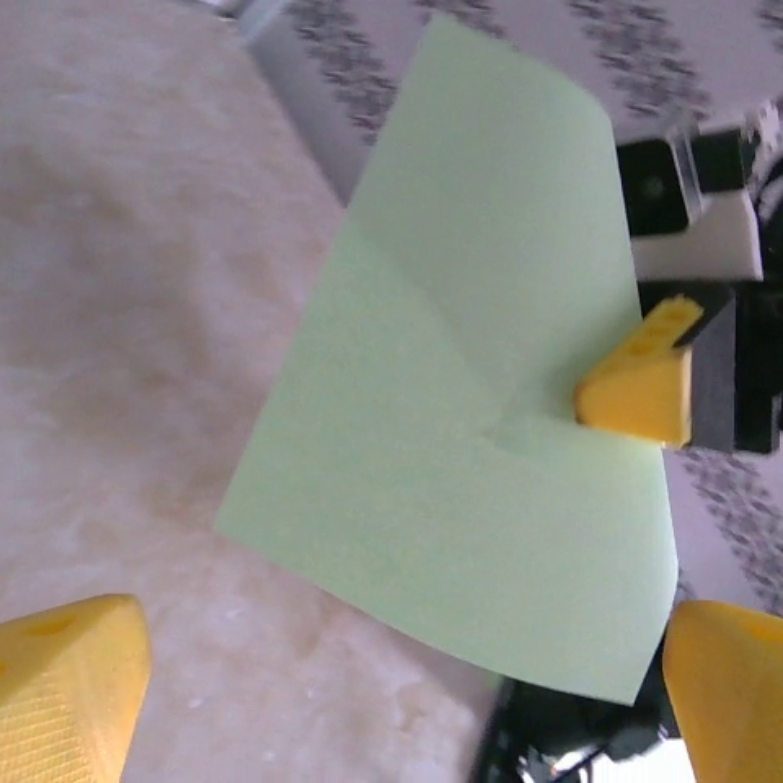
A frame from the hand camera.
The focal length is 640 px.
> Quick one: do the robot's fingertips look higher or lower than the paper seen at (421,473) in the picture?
Lower
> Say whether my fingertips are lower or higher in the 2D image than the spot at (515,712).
Higher
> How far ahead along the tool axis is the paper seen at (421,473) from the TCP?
0.118 m
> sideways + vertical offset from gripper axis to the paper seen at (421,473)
Right by 0.005 m and down by 0.049 m
